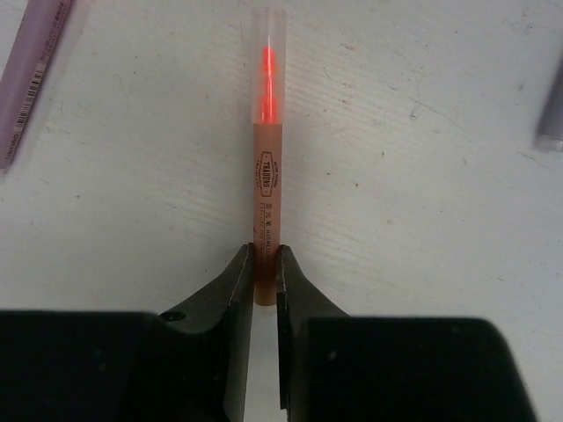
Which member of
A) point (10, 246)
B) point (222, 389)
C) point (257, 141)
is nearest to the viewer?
point (222, 389)

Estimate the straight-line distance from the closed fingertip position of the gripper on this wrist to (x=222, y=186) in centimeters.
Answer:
3.6

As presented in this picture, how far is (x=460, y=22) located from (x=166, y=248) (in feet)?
0.520

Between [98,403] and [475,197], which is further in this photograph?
[475,197]

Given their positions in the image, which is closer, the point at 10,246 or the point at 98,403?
the point at 98,403

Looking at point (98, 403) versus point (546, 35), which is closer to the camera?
point (98, 403)

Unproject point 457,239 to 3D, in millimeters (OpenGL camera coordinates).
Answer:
(84, -11, -164)

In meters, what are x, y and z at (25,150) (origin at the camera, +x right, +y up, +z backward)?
(-0.108, 0.028, -0.144)

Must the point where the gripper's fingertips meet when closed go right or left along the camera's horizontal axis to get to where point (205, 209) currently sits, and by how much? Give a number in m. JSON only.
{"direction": "left", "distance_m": 0.028}

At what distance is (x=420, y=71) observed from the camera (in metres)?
0.144

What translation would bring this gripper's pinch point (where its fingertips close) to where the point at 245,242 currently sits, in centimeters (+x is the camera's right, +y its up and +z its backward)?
(-1.0, 0.5, -1.0)

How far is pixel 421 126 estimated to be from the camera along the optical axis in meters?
0.150

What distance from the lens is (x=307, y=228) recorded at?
0.159 m

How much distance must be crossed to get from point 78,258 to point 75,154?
4.8 cm

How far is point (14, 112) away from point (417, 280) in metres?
0.189

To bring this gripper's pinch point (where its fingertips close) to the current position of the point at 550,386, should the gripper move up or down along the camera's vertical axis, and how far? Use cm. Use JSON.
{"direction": "down", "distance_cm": 7.8}

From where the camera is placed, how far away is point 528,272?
0.171 meters

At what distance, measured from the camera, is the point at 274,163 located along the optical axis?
135 millimetres

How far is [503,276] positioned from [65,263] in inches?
8.33

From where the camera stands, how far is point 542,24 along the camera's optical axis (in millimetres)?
141

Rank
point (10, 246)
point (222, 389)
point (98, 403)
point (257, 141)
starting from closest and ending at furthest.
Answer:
point (98, 403) → point (222, 389) → point (257, 141) → point (10, 246)

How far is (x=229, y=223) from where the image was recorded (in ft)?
0.515

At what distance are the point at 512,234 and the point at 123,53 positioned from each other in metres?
0.192

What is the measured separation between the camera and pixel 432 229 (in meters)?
0.162

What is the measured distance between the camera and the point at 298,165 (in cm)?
15.2

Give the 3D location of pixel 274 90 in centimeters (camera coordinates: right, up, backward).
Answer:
(-0.3, 4.9, -13.4)

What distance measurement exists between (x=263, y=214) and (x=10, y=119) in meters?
0.105
